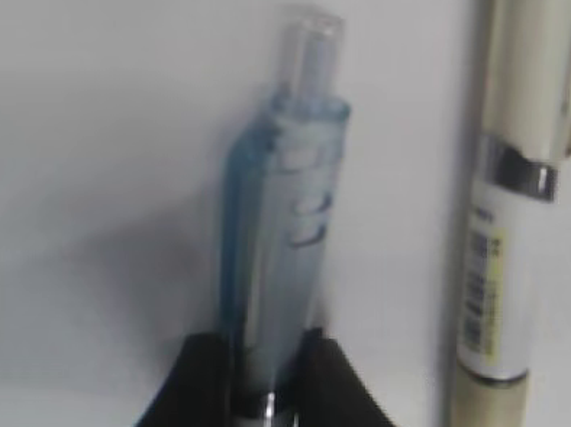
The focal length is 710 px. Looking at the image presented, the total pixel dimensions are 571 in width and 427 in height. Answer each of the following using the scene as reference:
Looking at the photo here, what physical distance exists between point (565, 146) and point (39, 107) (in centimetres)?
7.1

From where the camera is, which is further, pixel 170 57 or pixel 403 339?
pixel 403 339

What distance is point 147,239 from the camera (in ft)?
0.344

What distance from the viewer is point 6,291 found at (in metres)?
0.105

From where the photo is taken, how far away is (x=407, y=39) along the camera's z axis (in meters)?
0.096

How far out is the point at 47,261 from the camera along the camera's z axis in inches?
4.09

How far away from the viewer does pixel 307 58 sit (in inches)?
3.73

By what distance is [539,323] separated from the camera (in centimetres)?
12.4

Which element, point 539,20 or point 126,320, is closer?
point 539,20

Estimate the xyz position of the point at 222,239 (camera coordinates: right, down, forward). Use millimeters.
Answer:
(-9, 4, 105)

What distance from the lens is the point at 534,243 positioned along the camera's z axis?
105 millimetres

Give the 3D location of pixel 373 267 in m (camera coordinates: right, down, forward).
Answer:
(0.014, 0.008, 0.113)

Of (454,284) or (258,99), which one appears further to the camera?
(454,284)

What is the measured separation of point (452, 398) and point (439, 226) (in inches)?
1.32

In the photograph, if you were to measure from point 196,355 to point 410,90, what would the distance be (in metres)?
0.051

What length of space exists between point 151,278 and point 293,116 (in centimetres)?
3.4

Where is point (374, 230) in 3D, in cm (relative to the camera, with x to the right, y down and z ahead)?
(1.4, 0.3, 11.0)

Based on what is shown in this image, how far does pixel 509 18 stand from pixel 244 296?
2.06 inches

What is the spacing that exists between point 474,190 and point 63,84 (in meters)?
0.059

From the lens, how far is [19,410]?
0.116m

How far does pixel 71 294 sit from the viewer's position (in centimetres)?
10.7
